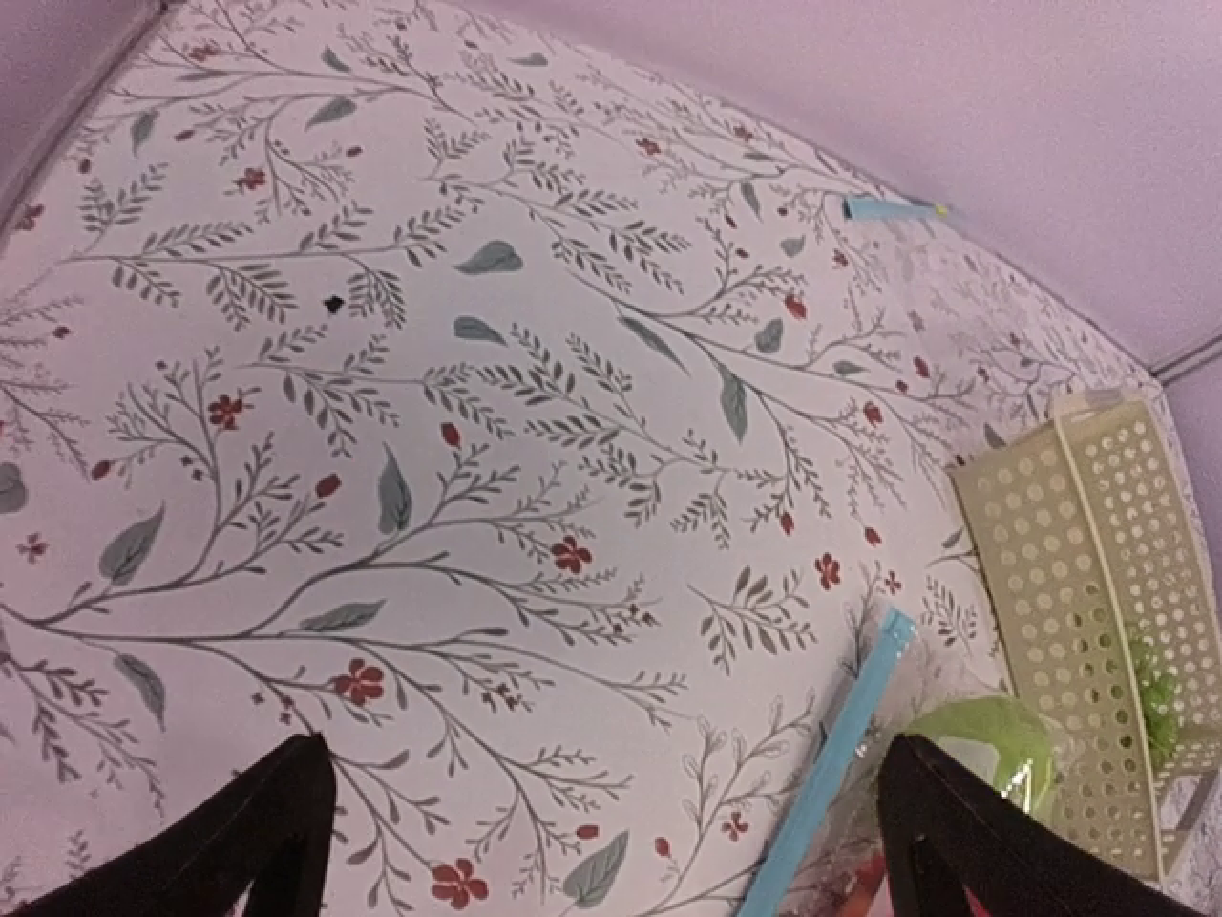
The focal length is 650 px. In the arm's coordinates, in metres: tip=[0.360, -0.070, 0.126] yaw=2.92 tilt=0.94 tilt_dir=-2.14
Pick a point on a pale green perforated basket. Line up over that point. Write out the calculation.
Pale green perforated basket: at (1079, 526)
Going straight down, the gripper lands at: (453, 745)
Error right in the image: about 0.287 m
Error up in the image: about 0.083 m
Image right, in the arm's axes = (cos(yaw), sin(yaw)) = (cos(2.92), sin(2.92)) = (-0.976, 0.220)
Image up, in the arm's axes = (-sin(yaw), cos(yaw)) = (-0.220, -0.976)
Move = error right * image right + error up * image up = 0.287 * (-0.976, 0.220) + 0.083 * (-0.220, -0.976) = (-0.298, -0.018) m
Goal = tip + move = (0.360, -0.070) + (-0.298, -0.018) = (0.062, -0.088) m
Distance to move = sqrt((-0.298)^2 + (-0.018)^2) = 0.299 m
Lined up already (within 0.02 m)? 0.299 >= 0.02, so no
